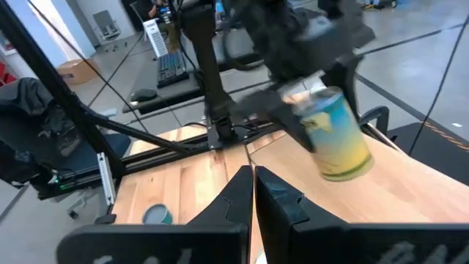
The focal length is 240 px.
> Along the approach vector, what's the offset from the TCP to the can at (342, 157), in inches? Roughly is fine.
about 6 in
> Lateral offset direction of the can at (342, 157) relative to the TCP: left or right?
right
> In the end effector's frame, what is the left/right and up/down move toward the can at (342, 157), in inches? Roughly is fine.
right by 5 in, then down by 3 in
